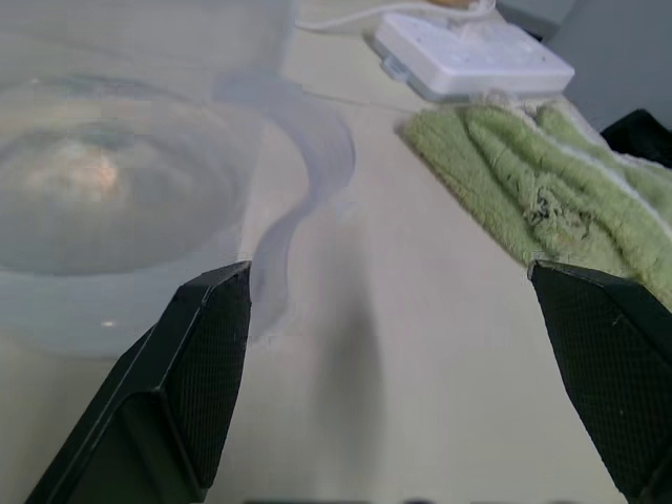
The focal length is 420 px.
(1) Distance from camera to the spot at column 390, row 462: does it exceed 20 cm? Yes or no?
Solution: No.
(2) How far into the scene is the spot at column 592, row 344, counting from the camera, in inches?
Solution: Approx. 2.9 in.
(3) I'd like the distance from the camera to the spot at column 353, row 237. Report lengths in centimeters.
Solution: Approx. 18.6 cm.
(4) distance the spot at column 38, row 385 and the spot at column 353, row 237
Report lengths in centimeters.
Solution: Approx. 12.4 cm.
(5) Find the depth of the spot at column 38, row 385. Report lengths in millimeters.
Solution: Approx. 109 mm.
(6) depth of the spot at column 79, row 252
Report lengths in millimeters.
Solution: Approx. 138 mm.
